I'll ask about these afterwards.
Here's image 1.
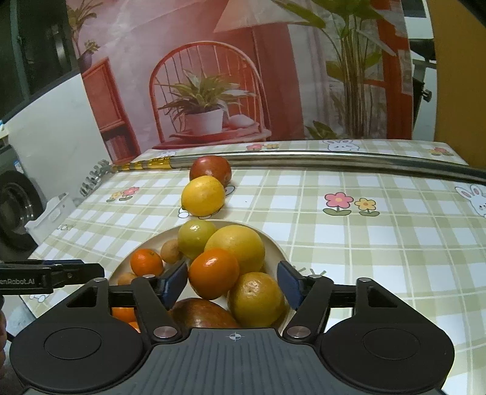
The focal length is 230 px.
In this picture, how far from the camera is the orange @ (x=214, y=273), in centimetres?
13.3
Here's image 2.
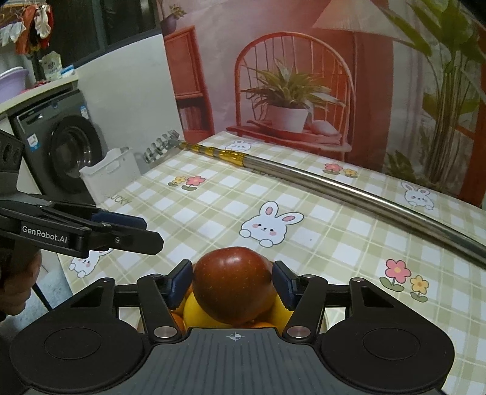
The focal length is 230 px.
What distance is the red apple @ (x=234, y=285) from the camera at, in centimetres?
11.8
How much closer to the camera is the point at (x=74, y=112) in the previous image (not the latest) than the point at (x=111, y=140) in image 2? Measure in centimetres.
36.3
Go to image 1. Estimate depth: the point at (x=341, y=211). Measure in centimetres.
28.6
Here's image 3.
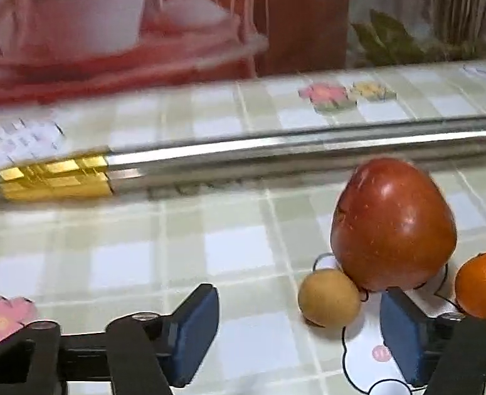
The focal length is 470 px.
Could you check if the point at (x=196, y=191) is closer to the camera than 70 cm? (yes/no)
yes
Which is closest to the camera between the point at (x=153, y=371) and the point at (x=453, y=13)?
point at (x=153, y=371)
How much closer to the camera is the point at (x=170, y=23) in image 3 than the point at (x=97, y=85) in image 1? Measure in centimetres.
21.4
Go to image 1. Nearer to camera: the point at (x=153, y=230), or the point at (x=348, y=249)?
point at (x=348, y=249)
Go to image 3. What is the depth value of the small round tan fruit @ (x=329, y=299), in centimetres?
19.5
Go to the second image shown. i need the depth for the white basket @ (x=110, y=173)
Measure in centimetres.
115.3
